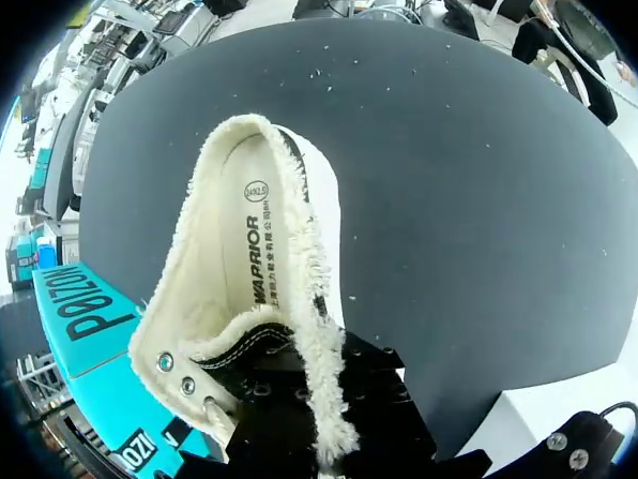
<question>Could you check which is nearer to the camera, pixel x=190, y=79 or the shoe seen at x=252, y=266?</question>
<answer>shoe seen at x=252, y=266</answer>
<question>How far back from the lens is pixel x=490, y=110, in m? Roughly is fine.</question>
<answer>0.13</answer>
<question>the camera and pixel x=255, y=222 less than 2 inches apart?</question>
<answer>Nope.</answer>
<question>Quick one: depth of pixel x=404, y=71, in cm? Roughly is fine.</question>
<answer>15</answer>
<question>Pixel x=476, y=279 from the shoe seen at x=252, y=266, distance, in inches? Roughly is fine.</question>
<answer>6</answer>
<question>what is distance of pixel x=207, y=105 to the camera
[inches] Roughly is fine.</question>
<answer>8</answer>
